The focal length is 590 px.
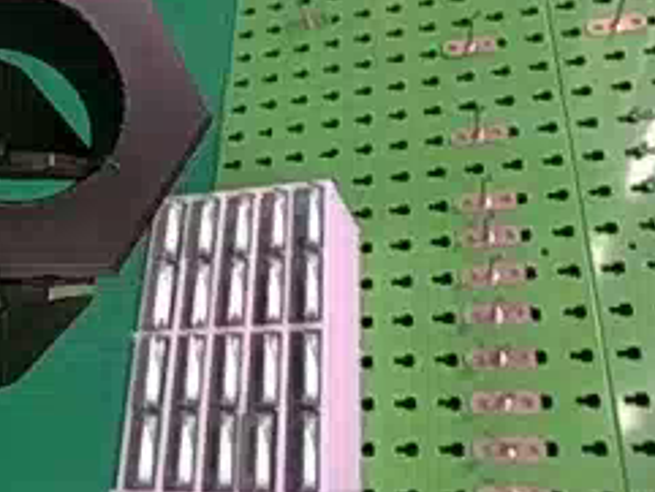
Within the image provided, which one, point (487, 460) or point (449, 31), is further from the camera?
point (449, 31)

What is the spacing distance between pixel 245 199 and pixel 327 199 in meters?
0.095

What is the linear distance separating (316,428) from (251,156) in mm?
454

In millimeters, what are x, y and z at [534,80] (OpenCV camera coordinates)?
(284, -228, 797)

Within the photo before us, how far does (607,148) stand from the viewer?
0.735m

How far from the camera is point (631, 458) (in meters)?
0.612

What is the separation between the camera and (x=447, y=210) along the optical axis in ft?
2.533

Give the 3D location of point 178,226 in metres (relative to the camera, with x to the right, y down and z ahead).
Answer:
(-0.170, -0.022, 0.668)

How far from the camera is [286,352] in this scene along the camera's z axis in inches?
23.19

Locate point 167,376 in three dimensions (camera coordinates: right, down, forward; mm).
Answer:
(-166, 135, 611)

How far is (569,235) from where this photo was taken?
28.35 inches

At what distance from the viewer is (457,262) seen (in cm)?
73.5

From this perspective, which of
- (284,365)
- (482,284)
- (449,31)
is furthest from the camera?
(449,31)

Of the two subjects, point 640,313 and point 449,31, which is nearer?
point 640,313

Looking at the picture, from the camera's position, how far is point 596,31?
0.796 metres

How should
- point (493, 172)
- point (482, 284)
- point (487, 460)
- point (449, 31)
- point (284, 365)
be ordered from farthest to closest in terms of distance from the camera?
point (449, 31)
point (493, 172)
point (482, 284)
point (487, 460)
point (284, 365)

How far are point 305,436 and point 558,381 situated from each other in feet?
0.975

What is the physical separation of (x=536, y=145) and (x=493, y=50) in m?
0.168

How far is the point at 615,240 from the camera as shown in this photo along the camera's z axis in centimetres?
69.3

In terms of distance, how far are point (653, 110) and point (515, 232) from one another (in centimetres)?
24.1

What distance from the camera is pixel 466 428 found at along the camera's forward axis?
66.4cm

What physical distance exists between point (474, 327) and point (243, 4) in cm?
67.3

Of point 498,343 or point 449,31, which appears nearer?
point 498,343
